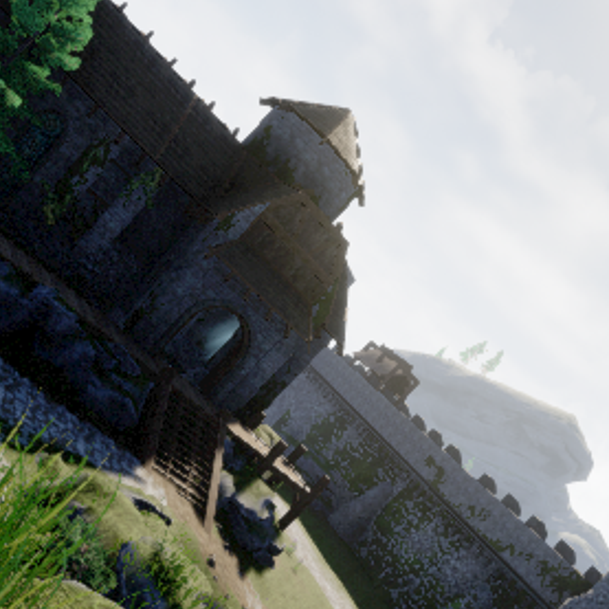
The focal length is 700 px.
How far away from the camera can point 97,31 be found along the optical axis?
1124 inches

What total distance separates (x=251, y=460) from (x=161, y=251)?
9766 mm

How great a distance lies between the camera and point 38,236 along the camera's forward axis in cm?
2873

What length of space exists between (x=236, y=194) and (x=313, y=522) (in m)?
27.1

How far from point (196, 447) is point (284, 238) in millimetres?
9296

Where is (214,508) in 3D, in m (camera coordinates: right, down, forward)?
(-3.27, 7.44, 24.63)

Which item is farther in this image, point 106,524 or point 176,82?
point 176,82

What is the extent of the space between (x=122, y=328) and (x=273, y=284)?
6403 millimetres

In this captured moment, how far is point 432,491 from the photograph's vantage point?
165ft

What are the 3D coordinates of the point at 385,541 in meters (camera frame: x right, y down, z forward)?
(6.05, 17.74, 50.26)

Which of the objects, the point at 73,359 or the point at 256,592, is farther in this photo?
the point at 256,592

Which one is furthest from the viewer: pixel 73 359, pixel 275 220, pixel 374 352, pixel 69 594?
pixel 374 352

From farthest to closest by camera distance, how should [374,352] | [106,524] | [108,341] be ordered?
[374,352], [108,341], [106,524]

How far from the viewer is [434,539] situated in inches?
1872

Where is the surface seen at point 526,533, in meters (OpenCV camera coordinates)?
(14.01, 14.47, 42.65)

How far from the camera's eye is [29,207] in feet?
93.8

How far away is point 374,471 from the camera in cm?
5610

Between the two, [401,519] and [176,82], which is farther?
[401,519]

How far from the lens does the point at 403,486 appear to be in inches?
2082

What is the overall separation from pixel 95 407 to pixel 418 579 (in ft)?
103

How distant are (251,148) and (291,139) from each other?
1907mm

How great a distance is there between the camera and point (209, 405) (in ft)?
95.8

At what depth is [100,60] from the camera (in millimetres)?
28365
